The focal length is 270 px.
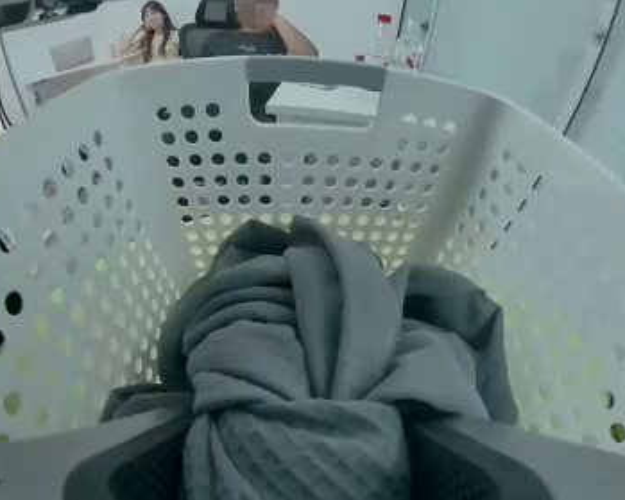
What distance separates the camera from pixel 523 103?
0.521 meters

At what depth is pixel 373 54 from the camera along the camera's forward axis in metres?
0.583

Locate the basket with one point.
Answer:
(314, 162)

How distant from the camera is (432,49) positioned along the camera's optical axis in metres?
1.077

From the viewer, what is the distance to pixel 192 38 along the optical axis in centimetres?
107.2

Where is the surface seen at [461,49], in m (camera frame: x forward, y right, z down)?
(0.815, 0.549, -0.743)

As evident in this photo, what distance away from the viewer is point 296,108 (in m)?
0.588

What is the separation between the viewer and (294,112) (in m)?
0.591

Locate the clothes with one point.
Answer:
[296, 350]

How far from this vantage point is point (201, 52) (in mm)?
1040

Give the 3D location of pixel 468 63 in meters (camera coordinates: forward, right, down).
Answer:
(0.776, 0.540, -0.648)

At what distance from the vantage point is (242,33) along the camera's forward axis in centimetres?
104.3
